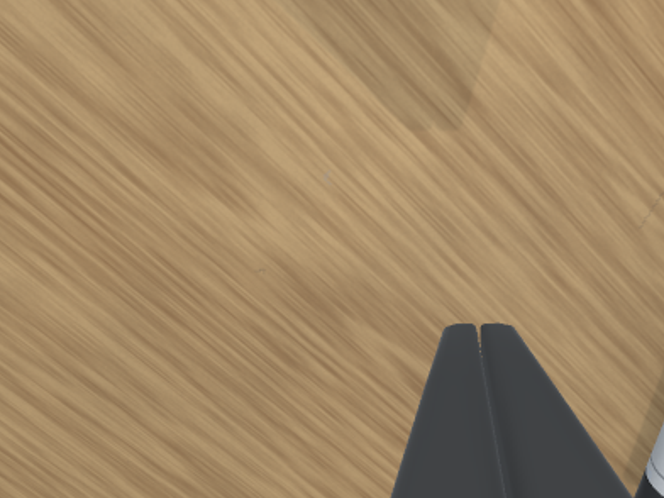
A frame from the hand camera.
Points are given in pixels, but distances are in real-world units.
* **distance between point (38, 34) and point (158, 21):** 1.0 in
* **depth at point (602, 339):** 6.7 in
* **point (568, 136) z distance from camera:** 5.9 in
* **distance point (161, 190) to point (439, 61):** 2.6 in
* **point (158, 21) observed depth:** 5.9 in
